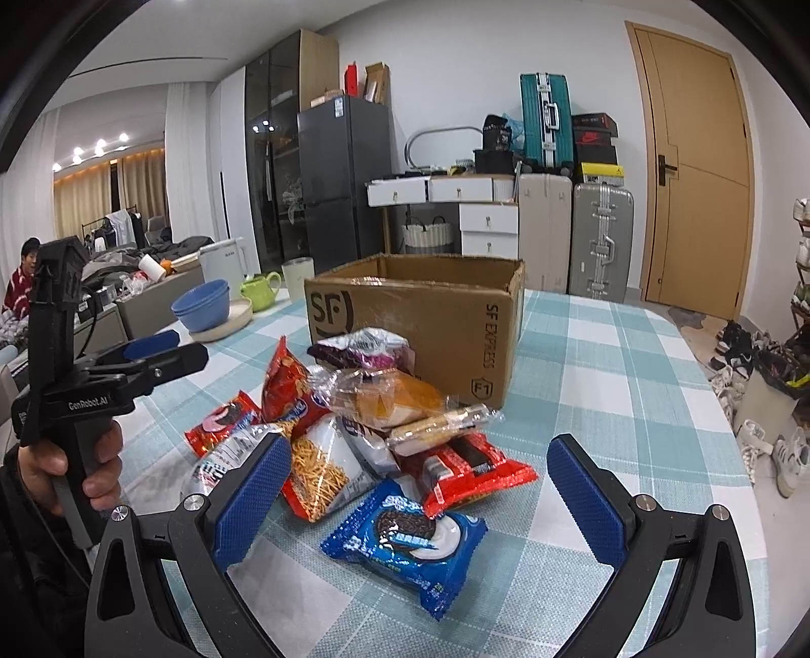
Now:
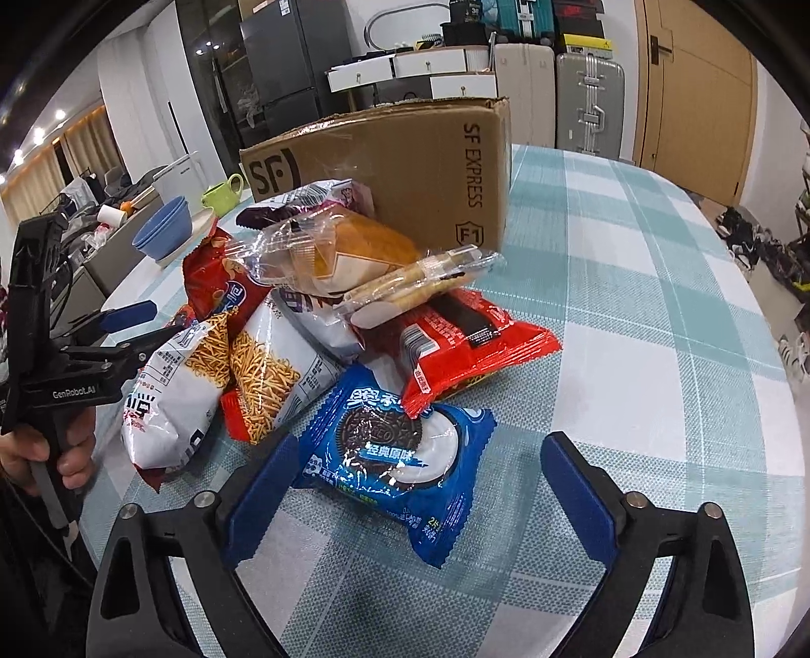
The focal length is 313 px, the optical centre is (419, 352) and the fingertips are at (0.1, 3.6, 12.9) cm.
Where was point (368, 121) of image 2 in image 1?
[415, 288]
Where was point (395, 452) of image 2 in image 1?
[416, 539]
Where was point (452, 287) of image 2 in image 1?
[466, 433]
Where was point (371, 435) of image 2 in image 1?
[399, 527]
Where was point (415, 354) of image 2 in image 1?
[435, 477]
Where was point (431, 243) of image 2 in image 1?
[450, 391]
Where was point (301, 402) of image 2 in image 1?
[345, 499]
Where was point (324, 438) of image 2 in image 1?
[363, 525]
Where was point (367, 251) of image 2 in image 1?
[409, 401]
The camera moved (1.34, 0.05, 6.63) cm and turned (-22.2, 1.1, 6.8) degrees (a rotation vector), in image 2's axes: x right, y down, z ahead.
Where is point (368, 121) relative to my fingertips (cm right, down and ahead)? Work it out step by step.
In image 1: (415, 288)
Lens distortion: too large to triangulate
Depth by eye ~ 16.8 cm
Right of the camera ~ -3.5 cm
Down from the camera ~ -15.7 cm
From the fingertips = (right, down, depth) - fingertips = (-3.5, -15.7, 16.8) - (0.1, 3.6, 12.9) = (-3.6, -19.3, 3.9) cm
Between the fingers? no
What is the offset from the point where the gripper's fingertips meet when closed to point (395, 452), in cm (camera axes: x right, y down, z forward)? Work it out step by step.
In image 1: (416, 539)
Lens distortion: too large to triangulate
Depth by eye ~ 12.1 cm
Right of the camera = (x - centre x) * depth / focal length = (395 - 419) * 12.1 / 313 = -0.9 cm
Down from the camera = (y - centre y) * depth / focal length = (452 - 352) * 12.1 / 313 = 3.9 cm
From the fingertips = (right, down, depth) - fingertips = (-0.9, 3.9, 12.1) - (0.1, 3.6, 12.9) = (-1.0, 0.3, -0.8) cm
Between the fingers? yes
